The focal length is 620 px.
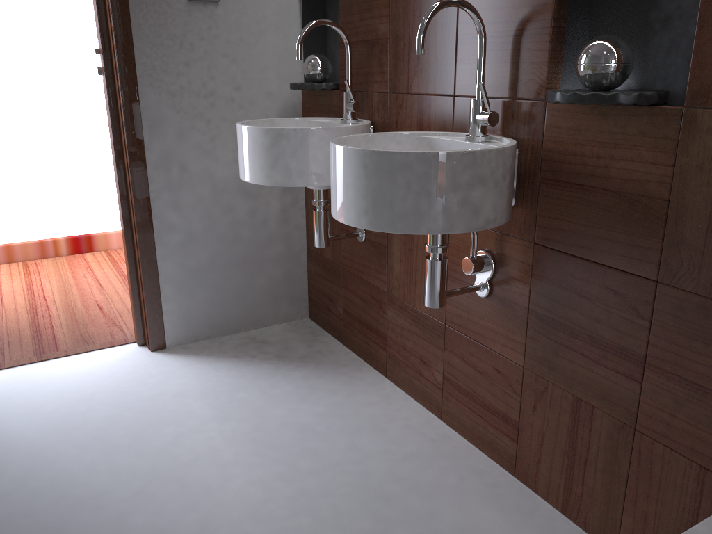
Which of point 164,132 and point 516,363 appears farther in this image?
point 164,132

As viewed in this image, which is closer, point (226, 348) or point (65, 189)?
point (226, 348)

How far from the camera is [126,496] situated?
1.55 m

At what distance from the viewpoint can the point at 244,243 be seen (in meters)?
2.42

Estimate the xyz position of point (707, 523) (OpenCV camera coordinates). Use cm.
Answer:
(47, 34, 82)

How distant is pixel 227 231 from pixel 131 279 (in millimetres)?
398

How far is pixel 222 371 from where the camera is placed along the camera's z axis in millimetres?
2195

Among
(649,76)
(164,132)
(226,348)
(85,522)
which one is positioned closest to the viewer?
(649,76)

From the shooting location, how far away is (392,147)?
62.0 inches

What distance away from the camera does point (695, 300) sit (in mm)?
1095

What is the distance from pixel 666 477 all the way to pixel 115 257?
310 cm

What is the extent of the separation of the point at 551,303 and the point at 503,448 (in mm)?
465

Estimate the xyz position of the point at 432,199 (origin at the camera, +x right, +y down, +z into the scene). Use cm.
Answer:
(15, -13, 122)

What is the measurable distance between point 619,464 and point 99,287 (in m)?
2.55

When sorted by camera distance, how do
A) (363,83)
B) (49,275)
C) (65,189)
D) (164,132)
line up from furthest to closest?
1. (65,189)
2. (49,275)
3. (164,132)
4. (363,83)

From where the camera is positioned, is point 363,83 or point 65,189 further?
point 65,189

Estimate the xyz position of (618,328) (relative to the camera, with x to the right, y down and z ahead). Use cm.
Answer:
(53, 12, 125)

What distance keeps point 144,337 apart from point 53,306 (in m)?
0.68

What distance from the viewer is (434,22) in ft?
5.28

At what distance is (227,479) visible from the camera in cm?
161

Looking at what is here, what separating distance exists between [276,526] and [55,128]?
9.20ft

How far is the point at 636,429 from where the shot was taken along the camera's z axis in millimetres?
1250

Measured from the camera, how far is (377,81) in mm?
1893
